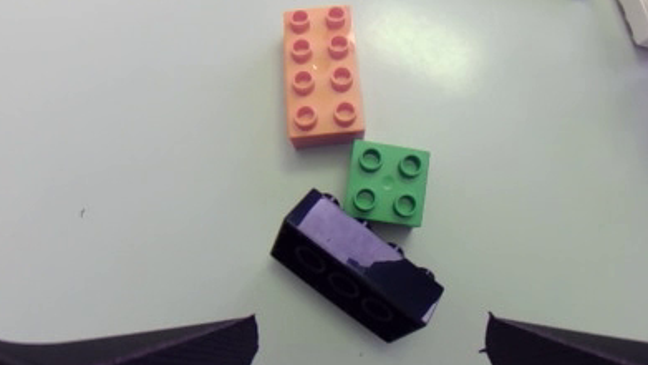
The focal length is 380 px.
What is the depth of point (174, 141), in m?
0.16
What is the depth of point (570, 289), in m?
0.17
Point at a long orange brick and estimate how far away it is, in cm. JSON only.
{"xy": [325, 107], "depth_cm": 14.8}
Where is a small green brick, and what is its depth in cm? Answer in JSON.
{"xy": [388, 166], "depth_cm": 14.8}
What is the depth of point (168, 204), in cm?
16.1
